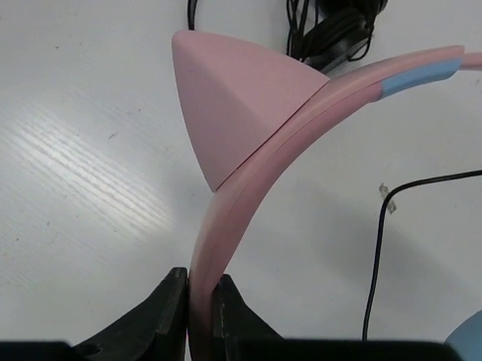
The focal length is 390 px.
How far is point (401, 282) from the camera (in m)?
0.40
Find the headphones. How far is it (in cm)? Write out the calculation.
Position in the image: (336, 39)
Endpoints: (289, 33), (372, 33)
Size in pixels = 372 - 289 = 83 px
Physical size ≈ 7.3 cm
Distance = focal length · physical size / size in pixels = 390 · 7.3 / 83 = 34.3 cm
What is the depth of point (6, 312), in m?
0.34
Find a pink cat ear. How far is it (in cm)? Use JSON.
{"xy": [241, 88], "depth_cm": 11.5}
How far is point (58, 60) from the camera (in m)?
0.35
